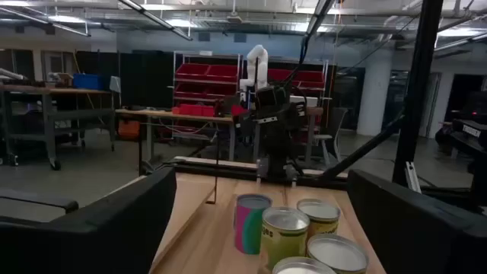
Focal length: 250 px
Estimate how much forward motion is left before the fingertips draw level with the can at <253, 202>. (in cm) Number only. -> 28
